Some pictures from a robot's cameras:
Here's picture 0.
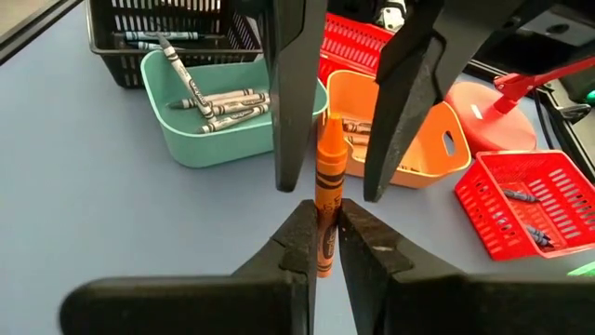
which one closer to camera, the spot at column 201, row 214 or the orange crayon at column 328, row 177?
the orange crayon at column 328, row 177
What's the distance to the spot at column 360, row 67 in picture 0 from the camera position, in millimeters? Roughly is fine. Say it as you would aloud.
four hundred thirty-seven millimetres
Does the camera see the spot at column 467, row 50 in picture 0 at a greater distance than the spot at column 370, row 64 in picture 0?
no
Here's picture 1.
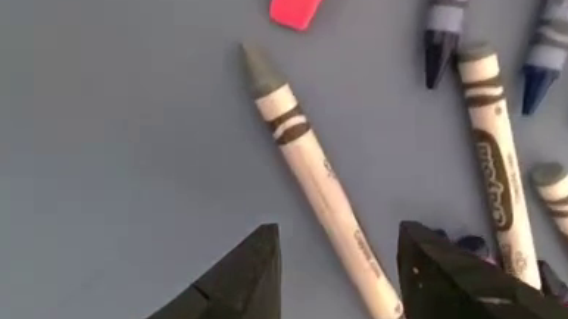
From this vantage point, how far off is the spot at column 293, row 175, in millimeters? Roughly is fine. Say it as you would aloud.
one hundred fourteen millimetres
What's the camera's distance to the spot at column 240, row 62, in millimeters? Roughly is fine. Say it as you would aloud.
one hundred six millimetres
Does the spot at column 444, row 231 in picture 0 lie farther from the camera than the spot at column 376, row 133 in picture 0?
yes
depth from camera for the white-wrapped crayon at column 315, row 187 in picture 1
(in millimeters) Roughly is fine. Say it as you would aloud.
one hundred nine millimetres
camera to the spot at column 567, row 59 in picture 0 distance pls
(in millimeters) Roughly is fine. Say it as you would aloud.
one hundred twenty-two millimetres
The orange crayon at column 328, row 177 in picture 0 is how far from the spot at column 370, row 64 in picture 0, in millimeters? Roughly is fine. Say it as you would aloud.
three hundred eighty-eight millimetres
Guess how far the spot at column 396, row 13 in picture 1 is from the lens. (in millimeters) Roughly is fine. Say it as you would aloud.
one hundred nine millimetres
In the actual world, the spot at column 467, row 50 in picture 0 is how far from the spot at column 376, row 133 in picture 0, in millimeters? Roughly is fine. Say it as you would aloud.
thirty-five millimetres
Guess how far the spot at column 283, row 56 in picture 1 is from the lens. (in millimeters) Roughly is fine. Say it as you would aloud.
one hundred seven millimetres
